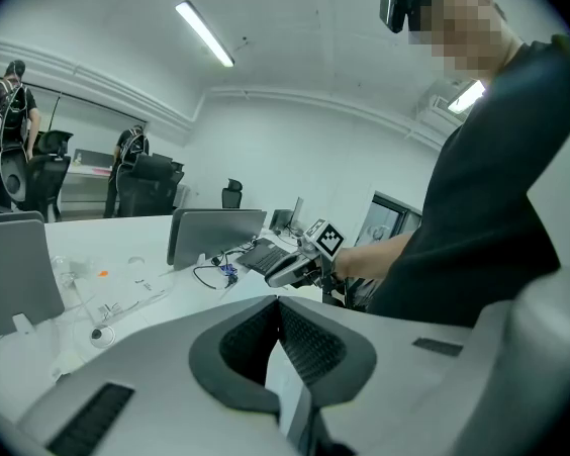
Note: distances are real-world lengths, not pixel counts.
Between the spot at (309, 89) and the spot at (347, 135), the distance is 102.4 centimeters.
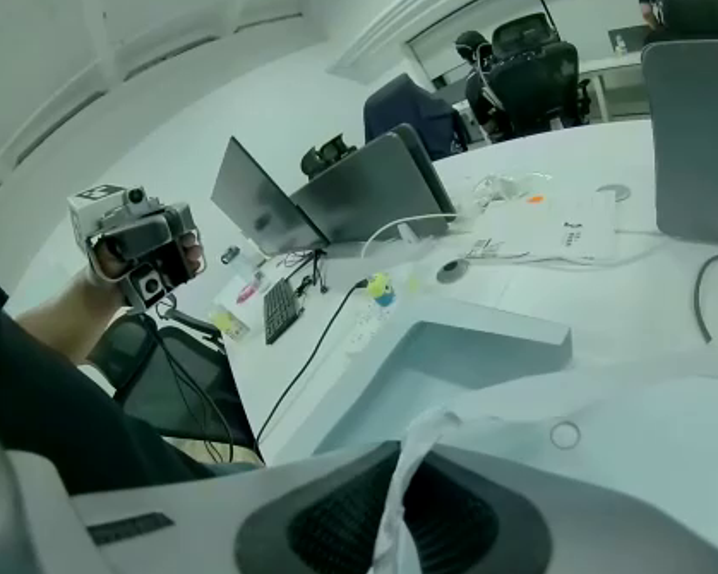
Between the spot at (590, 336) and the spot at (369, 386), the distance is 27.2 centimeters.
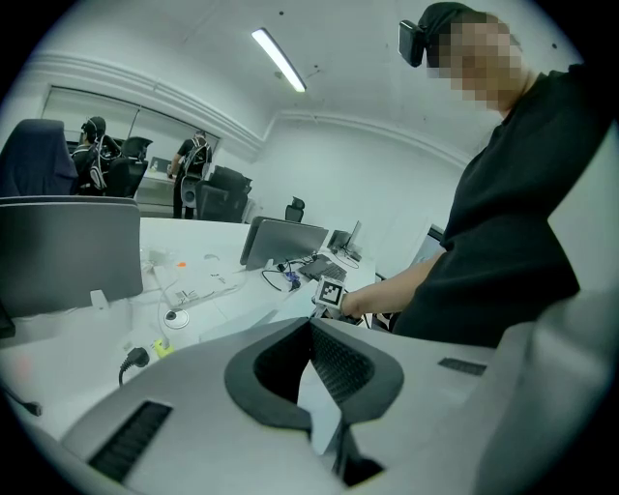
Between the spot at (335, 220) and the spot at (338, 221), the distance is 5.9 centimeters.
